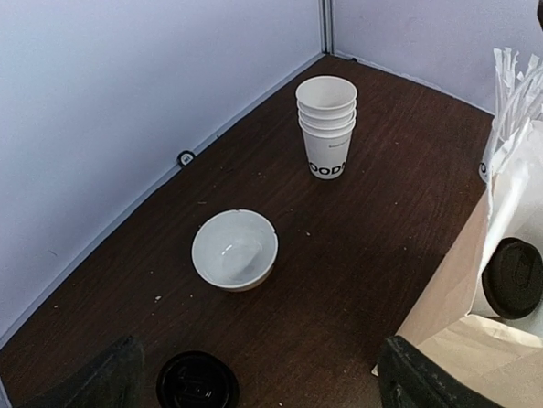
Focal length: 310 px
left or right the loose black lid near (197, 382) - left
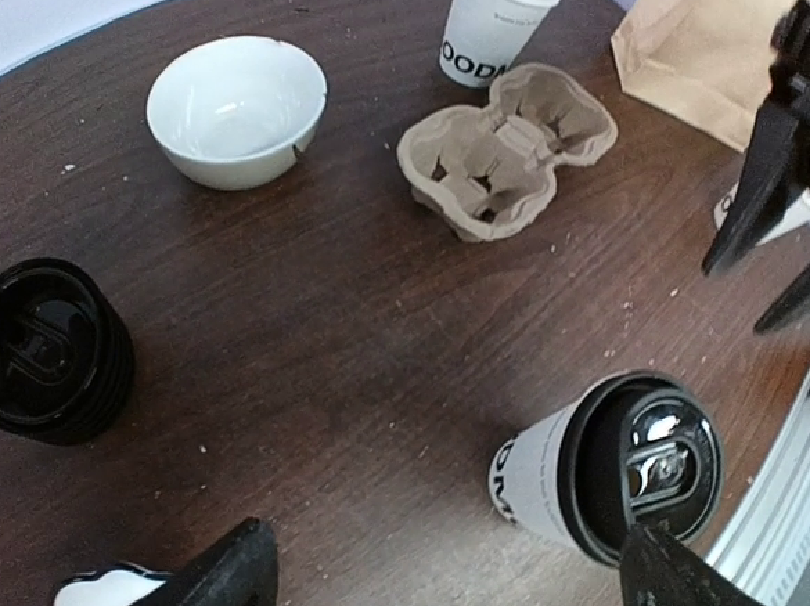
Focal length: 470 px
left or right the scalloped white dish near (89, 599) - left
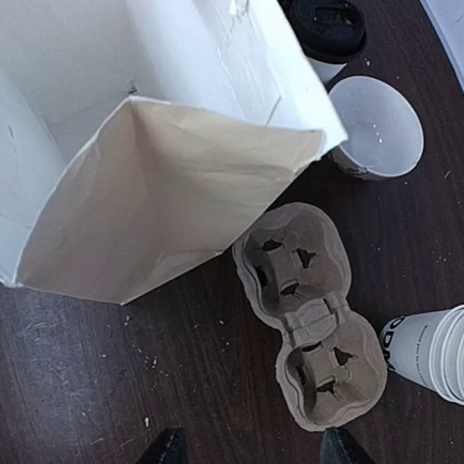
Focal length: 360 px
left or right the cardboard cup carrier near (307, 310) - right
